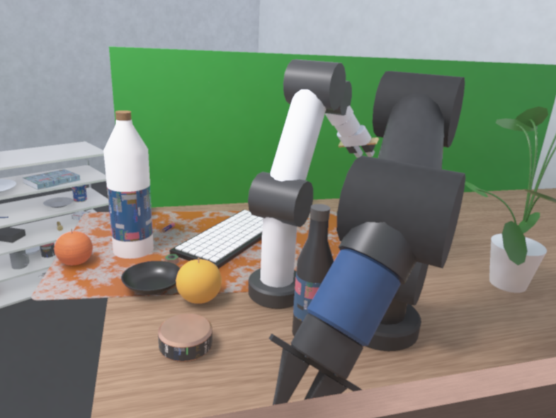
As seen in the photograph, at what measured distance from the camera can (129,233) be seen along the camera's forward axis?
0.963 metres

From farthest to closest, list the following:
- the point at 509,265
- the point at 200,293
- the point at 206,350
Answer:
the point at 509,265
the point at 200,293
the point at 206,350

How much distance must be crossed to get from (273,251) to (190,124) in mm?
738

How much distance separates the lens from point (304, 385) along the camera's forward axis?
0.657 metres

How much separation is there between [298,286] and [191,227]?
0.506m

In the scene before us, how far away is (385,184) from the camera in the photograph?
1.492ft

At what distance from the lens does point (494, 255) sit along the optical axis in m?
0.934

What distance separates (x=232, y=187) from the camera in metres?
1.523

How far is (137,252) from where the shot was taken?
98.4 centimetres

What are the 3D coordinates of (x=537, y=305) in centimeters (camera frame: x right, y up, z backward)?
(51.6, -19.1, -89.2)

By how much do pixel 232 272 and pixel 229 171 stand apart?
0.609m

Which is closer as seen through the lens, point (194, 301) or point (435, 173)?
point (435, 173)

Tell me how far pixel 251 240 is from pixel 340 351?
2.127ft

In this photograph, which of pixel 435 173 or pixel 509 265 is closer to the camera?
pixel 435 173

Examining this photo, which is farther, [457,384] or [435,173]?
[435,173]

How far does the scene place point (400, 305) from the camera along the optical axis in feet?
2.424

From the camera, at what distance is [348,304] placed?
43.4cm

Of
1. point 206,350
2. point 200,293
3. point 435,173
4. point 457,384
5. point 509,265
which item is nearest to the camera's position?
point 457,384

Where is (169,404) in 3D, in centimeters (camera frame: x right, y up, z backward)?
(-14.8, -26.6, -61.0)

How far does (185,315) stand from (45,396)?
1.430 meters

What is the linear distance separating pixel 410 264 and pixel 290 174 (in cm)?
36.4

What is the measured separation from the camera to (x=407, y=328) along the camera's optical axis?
2.431 ft

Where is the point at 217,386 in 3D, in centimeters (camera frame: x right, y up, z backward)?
(-8.7, -25.5, -64.6)
